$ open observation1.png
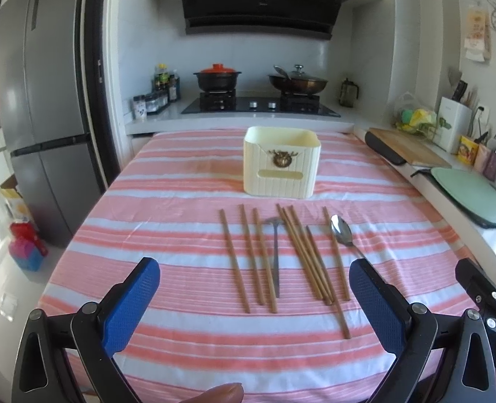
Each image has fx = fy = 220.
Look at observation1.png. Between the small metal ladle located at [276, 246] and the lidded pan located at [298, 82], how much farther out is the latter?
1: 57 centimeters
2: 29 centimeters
1
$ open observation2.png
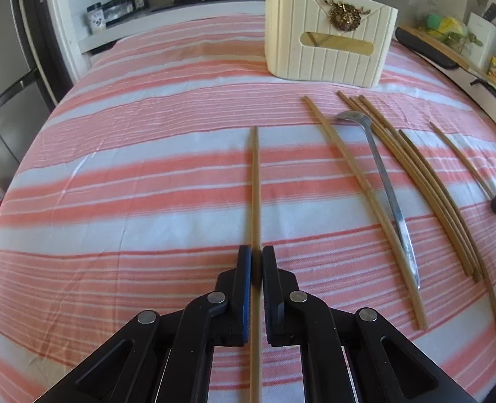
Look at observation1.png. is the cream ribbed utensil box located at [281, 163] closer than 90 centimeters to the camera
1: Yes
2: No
1
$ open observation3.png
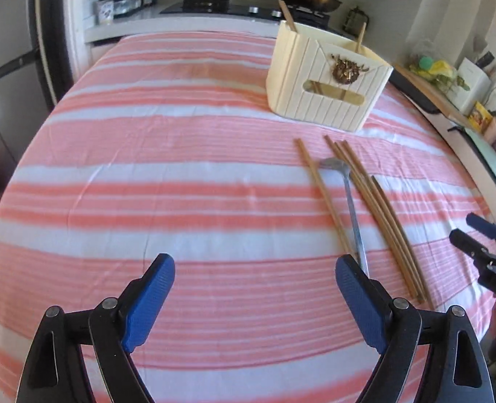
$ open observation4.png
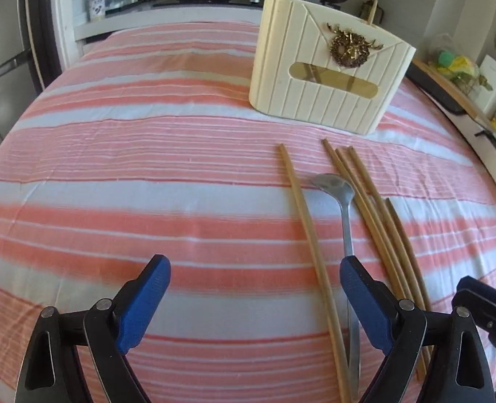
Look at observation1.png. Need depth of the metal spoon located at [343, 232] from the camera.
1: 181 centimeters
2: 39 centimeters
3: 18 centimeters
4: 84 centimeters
2
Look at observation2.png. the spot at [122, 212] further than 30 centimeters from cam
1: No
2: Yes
1
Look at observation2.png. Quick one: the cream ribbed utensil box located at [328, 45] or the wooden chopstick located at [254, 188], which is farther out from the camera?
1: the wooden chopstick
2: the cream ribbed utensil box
2
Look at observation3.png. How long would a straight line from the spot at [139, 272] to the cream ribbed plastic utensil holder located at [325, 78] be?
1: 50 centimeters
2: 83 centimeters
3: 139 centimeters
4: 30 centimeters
4
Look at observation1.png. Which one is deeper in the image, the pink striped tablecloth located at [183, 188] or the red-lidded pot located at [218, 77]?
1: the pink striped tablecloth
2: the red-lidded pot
2
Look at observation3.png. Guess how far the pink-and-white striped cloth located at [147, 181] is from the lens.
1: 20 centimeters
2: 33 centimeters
1
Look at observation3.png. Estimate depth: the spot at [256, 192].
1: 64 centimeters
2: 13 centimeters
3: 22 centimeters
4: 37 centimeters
3
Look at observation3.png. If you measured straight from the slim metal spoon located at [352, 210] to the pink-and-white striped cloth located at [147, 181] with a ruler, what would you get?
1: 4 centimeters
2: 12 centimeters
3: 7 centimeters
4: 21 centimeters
4
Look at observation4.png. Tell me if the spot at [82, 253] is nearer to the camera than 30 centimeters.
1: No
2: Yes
2
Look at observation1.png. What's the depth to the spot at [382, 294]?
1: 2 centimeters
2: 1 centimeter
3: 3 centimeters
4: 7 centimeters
4
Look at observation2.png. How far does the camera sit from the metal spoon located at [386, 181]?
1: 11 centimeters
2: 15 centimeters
2
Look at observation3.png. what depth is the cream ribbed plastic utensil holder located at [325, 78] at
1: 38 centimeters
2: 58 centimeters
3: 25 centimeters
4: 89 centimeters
3
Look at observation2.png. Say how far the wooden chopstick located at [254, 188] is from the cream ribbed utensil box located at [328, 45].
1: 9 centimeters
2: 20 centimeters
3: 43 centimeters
2
